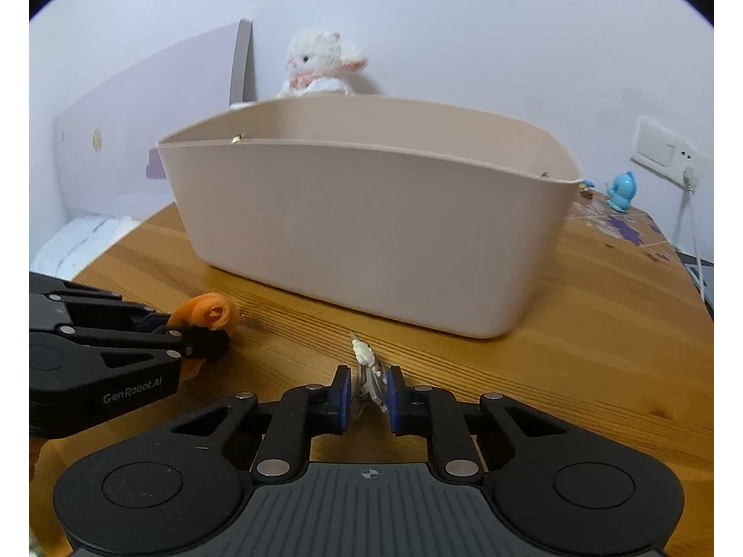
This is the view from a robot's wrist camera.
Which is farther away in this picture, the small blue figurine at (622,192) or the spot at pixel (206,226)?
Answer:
The small blue figurine at (622,192).
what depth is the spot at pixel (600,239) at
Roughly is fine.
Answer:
329 mm.
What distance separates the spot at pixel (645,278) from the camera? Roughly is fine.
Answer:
273 mm.
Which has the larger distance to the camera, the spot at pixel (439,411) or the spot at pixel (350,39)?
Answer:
The spot at pixel (350,39).
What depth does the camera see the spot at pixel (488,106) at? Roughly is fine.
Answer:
467 mm.
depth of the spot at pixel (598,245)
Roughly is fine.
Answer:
316 mm.
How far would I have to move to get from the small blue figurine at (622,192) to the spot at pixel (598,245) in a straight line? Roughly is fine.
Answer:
196 mm.
